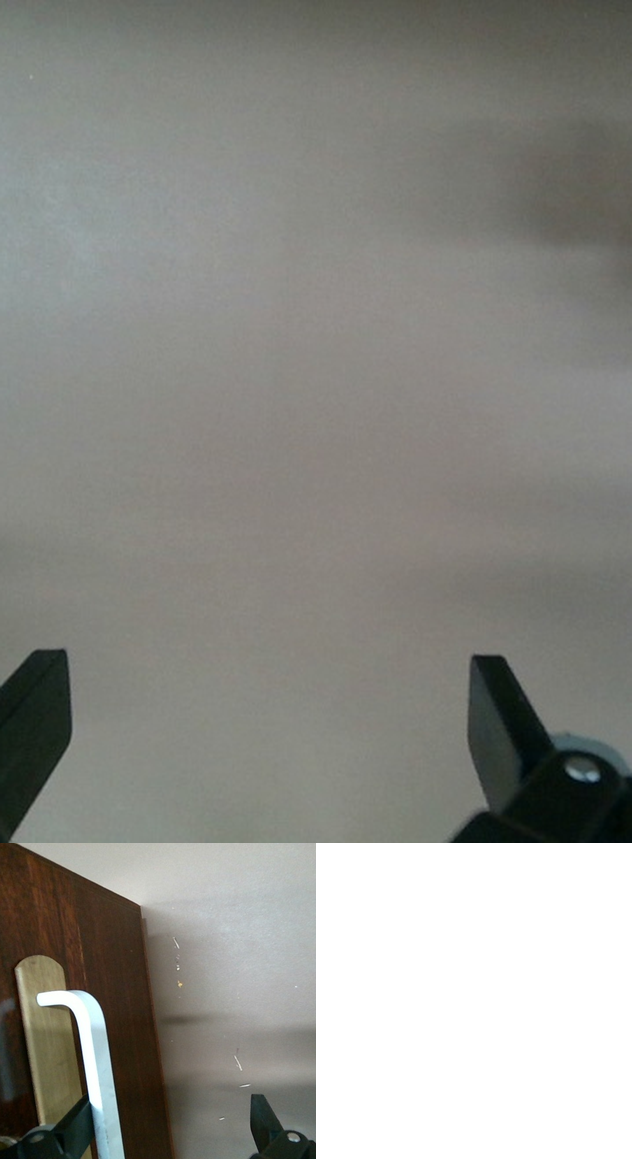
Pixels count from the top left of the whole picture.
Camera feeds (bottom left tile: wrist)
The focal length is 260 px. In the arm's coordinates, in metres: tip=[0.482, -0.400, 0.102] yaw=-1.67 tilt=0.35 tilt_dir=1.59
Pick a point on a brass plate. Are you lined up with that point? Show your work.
Brass plate: pixel (46, 1040)
Spot straight below the gripper: (219, 1049)
Offset right in the picture ~ -0.062 m
Offset up in the picture ~ 0.045 m
Picture right, in the arm's axes = (cos(yaw), sin(yaw)) = (cos(-1.67), sin(-1.67)) = (-0.099, -0.995)
Picture up, in the arm's axes = (-sin(yaw), cos(yaw)) = (0.995, -0.099)
Move = offset right * picture right + offset up * picture up = -0.062 * (-0.099, -0.995) + 0.045 * (0.995, -0.099) = (0.051, 0.057) m
Target = tip + move = (0.482, -0.400) + (0.051, 0.057) = (0.533, -0.343) m
Distance to move = sqrt(0.051**2 + 0.057**2) = 0.076 m
Lined up (within 0.02 m)? 0.076 >= 0.02, so no
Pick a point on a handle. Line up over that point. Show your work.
Handle: pixel (95, 1054)
Spot straight below the gripper: (219, 1049)
Offset right in the picture ~ -0.029 m
Offset up in the picture ~ 0.039 m
Picture right, in the arm's axes = (cos(yaw), sin(yaw)) = (cos(-1.67), sin(-1.67)) = (-0.099, -0.995)
Picture up, in the arm's axes = (-sin(yaw), cos(yaw)) = (0.995, -0.099)
Move = offset right * picture right + offset up * picture up = -0.029 * (-0.099, -0.995) + 0.039 * (0.995, -0.099) = (0.042, 0.025) m
Target = tip + move = (0.482, -0.400) + (0.042, 0.025) = (0.524, -0.375) m
Distance to move = sqrt(0.042**2 + 0.025**2) = 0.049 m
Lined up already (within 0.02 m)? 0.049 >= 0.02, so no
